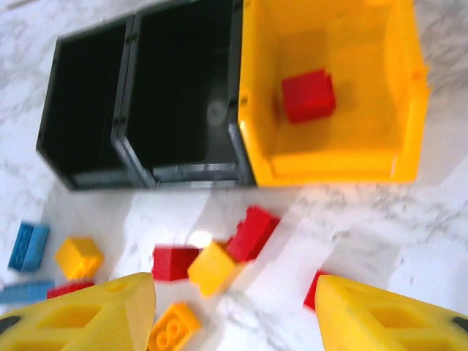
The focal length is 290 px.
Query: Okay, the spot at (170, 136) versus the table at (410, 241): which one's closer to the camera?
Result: the table at (410, 241)
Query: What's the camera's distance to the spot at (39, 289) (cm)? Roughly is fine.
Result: 35cm
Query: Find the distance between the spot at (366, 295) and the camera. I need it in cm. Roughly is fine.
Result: 7cm
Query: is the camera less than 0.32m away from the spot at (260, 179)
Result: yes
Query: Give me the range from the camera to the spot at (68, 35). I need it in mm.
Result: 333mm
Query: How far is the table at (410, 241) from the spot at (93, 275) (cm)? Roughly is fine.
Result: 34cm
